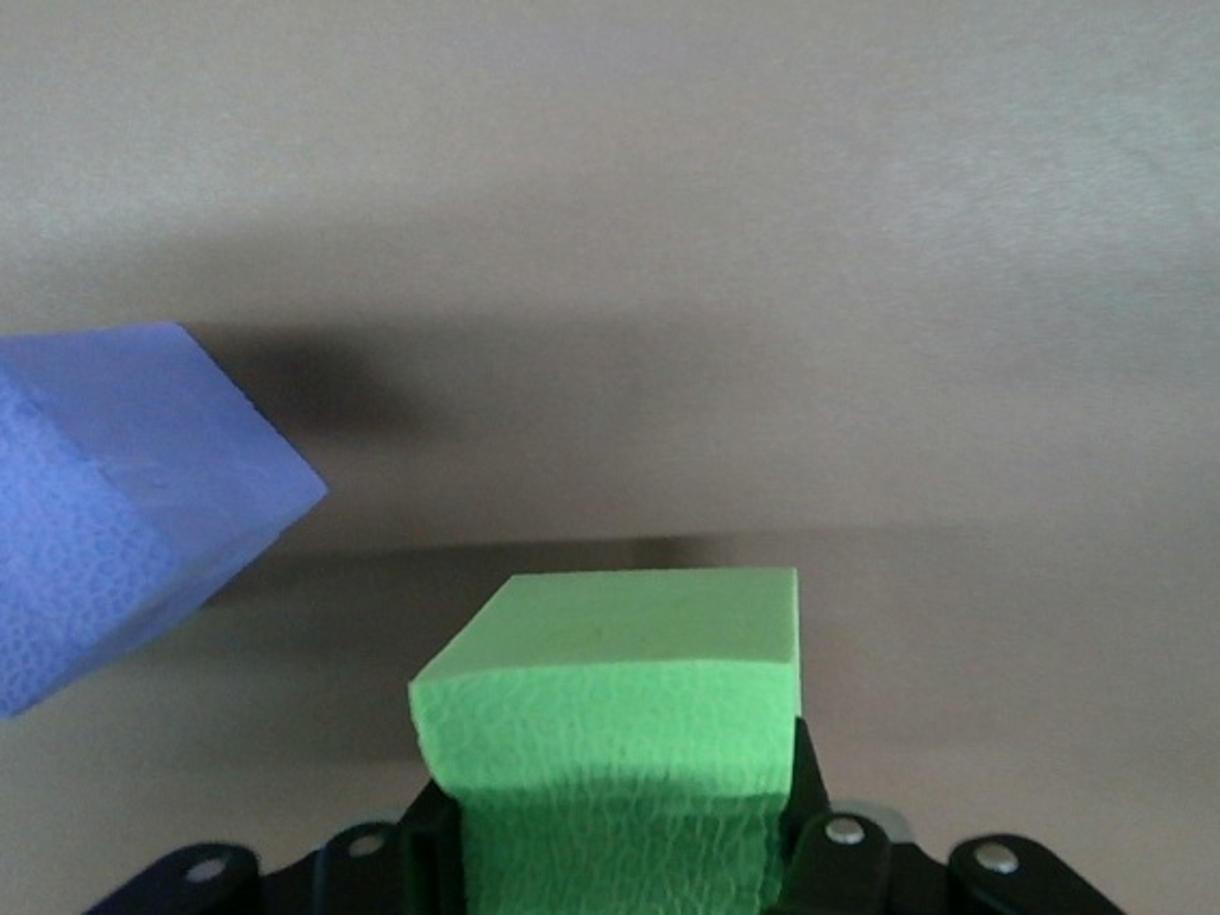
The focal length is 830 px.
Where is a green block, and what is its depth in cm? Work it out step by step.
Pixel: (604, 720)
Edges: (428, 765), (791, 765)
Apparent span = 791 − 428 = 363 px
Actual span ≈ 5.5 cm
Distance from the camera = focal length × actual span / apparent span = 830 × 5.5 / 363 = 12.6 cm
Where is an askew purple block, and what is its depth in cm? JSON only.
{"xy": [151, 484], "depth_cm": 17.3}
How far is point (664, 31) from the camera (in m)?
0.196
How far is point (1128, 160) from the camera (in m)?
0.194
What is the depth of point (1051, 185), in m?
0.197
